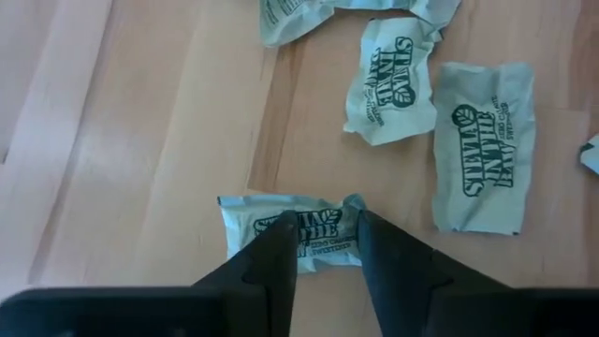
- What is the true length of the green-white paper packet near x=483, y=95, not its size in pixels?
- about 5.5 cm
